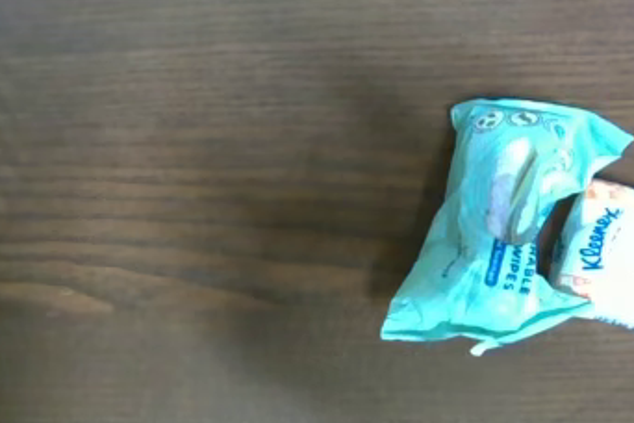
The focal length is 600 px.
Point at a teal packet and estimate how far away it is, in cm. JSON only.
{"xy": [532, 153], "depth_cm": 24.0}
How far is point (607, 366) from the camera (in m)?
0.255
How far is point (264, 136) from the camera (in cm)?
29.6
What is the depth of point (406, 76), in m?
0.297
